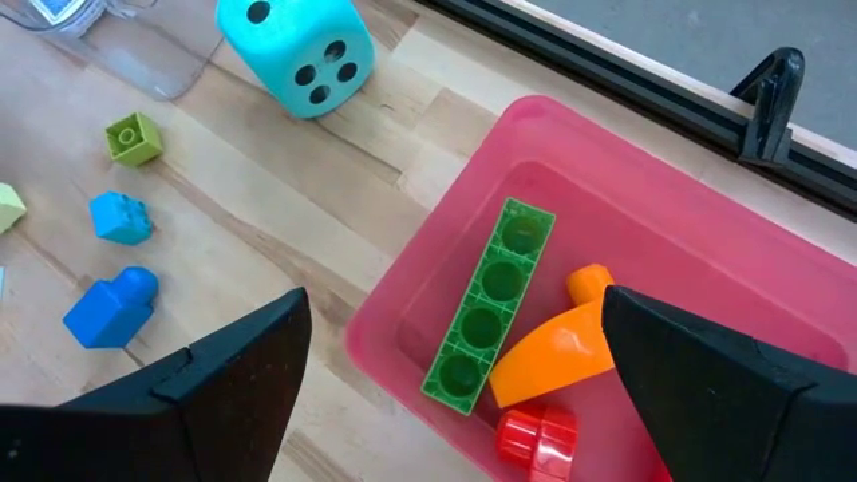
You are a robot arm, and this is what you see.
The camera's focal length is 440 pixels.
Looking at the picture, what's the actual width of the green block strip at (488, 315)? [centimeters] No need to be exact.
3 centimeters or so.
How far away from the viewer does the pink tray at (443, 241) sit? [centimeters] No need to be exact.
Depth: 31 centimeters.
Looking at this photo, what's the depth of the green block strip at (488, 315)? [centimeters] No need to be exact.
26 centimeters.
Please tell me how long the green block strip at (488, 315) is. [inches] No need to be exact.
5 inches end to end.
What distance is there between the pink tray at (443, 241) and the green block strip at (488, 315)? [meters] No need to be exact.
0.07 meters or so.
